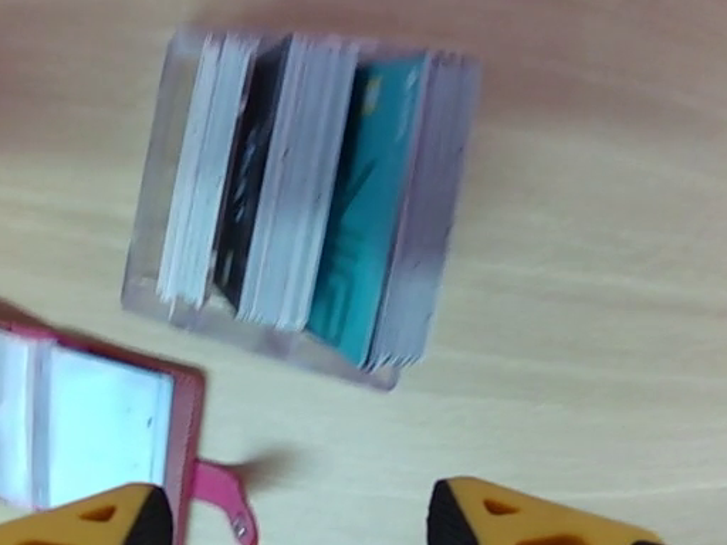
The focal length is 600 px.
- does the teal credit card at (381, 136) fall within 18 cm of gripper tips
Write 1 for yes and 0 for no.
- 1
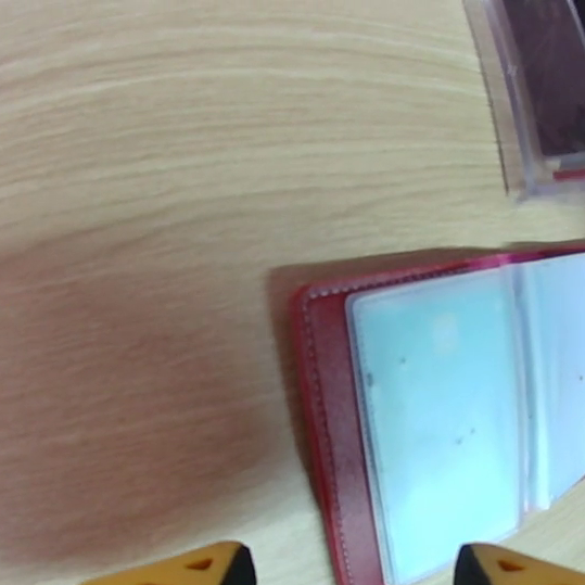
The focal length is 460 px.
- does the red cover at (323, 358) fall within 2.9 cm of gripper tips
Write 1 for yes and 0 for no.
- 0
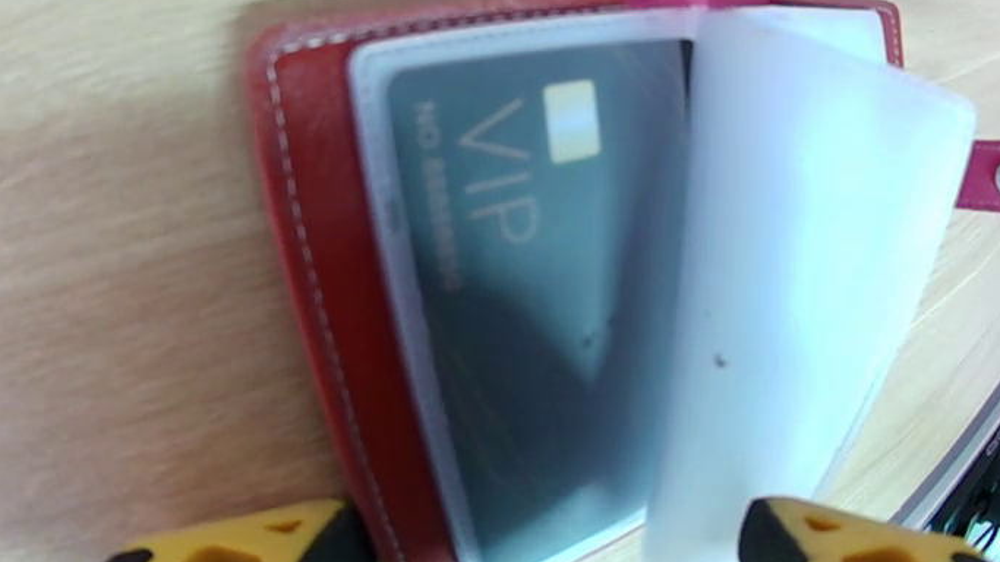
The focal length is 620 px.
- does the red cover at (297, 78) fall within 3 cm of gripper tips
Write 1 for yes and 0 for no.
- 0
